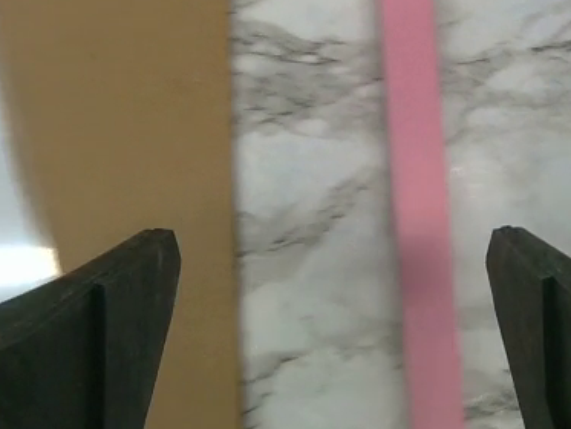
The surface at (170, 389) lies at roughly 9.7 inches from the camera.
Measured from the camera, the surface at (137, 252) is 5.1 inches away.
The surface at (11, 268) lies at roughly 10.0 inches from the camera.
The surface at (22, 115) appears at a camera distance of 10.0 inches.
